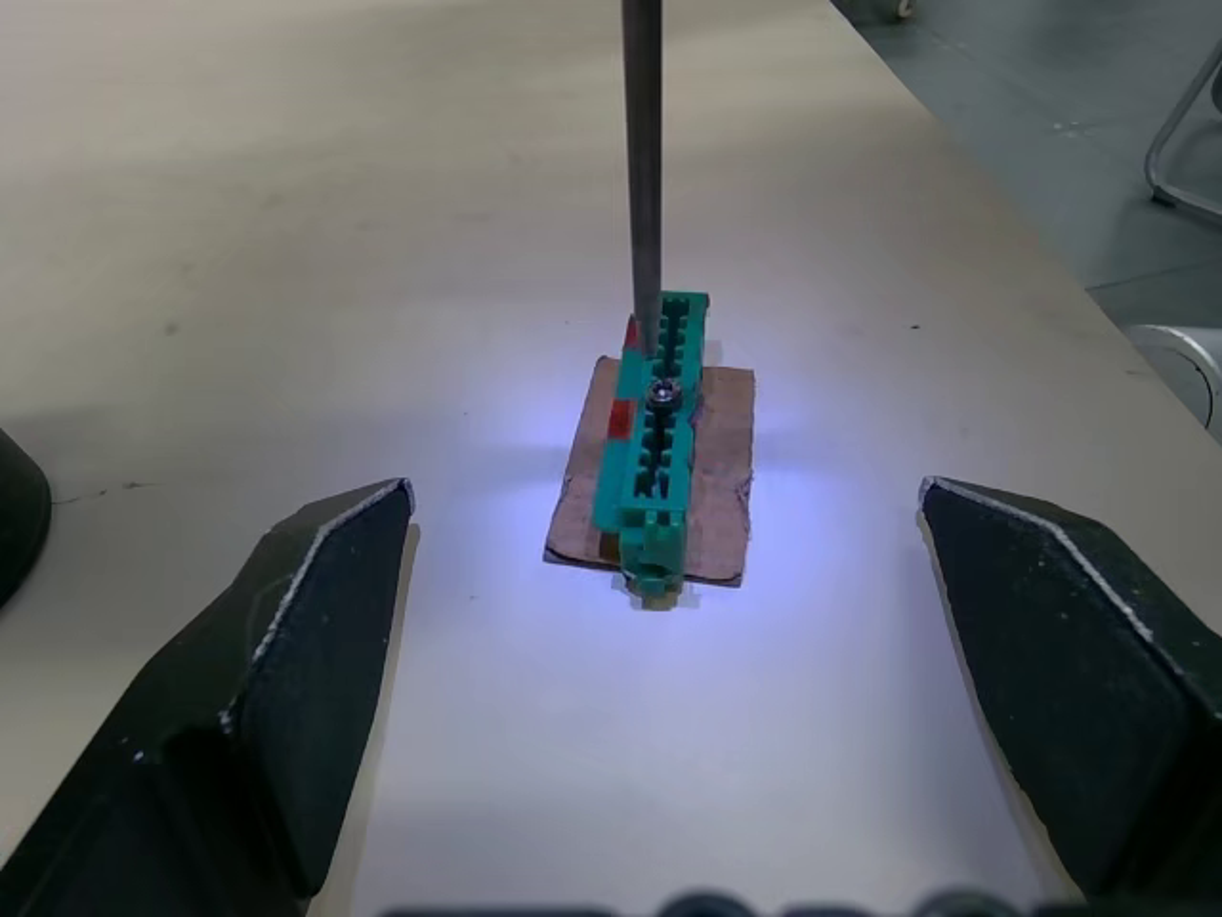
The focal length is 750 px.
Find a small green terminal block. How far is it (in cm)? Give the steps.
Position in the image: (642, 497)
Edges: (606, 438), (693, 447)
Size in pixels = √((693 − 606)² + (447 − 438)²) = 87 px
Actual size ≈ 1.1 cm
Depth = focal length × actual size ÷ size in pixels = 750 × 1.1 ÷ 87 = 9.5 cm
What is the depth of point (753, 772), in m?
0.085
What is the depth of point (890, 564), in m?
0.101
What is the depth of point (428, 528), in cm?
11.0
